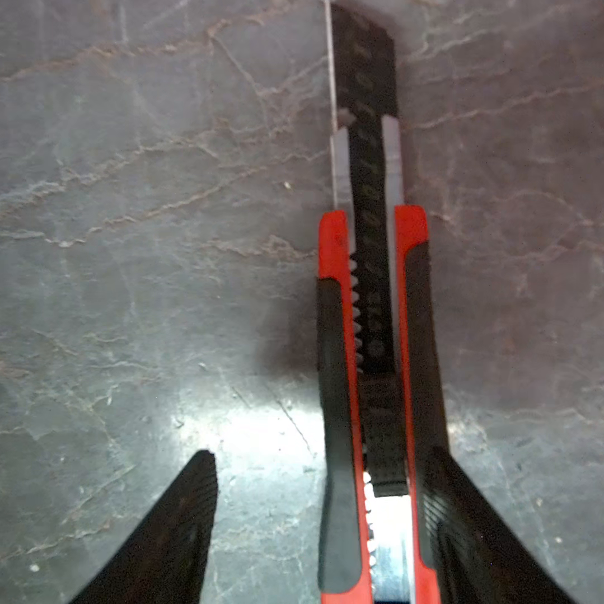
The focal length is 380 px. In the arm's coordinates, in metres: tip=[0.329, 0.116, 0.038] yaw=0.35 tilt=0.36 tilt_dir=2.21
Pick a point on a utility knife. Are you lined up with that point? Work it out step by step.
Utility knife: pixel (372, 305)
Going straight down, the gripper lands at: (320, 415)
Gap right in the image ~ 0.016 m
Gap up in the image ~ 0.037 m
Image right, in the arm's axes = (cos(yaw), sin(yaw)) = (cos(0.35), sin(0.35)) = (0.939, 0.343)
Image up, in the arm's axes = (-sin(yaw), cos(yaw)) = (-0.343, 0.939)
Move = gap right * image right + gap up * image up = 0.016 * (0.939, 0.343) + 0.037 * (-0.343, 0.939) = (0.002, 0.040) m
Goal = tip + move = (0.329, 0.116) + (0.002, 0.040) = (0.331, 0.156) m
Distance to move = sqrt(0.002**2 + 0.040**2) = 0.040 m
Lined up (within 0.02 m)? 0.040 >= 0.02, so no
